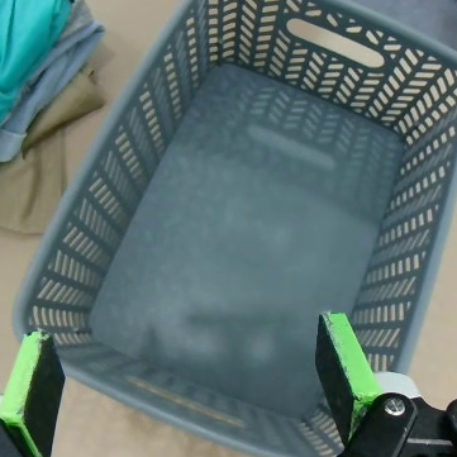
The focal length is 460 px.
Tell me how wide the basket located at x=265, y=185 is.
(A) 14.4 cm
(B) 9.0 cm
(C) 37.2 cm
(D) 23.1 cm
D
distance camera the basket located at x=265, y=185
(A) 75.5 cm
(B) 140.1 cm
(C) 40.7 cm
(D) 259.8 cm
C
